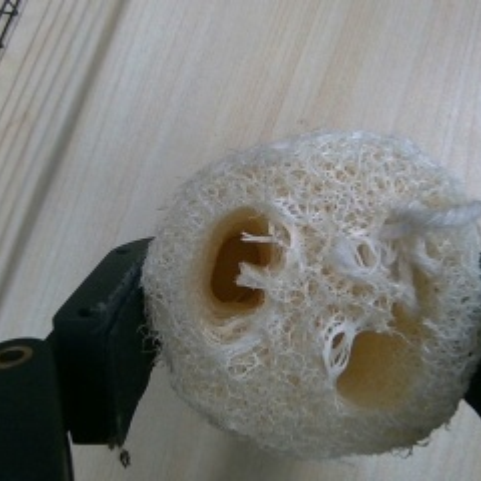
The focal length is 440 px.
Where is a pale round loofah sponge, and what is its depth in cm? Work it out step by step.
Position in the image: (317, 303)
Edges: (307, 135), (326, 455)
Size in pixels = √((326 − 307)² + (455 − 135)²) = 321 px
Actual size ≈ 5.5 cm
Distance from the camera = focal length × actual size / size in pixels = 440 × 5.5 / 321 = 7.5 cm
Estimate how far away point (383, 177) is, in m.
0.072
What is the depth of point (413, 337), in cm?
7.4
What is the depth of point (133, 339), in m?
0.078
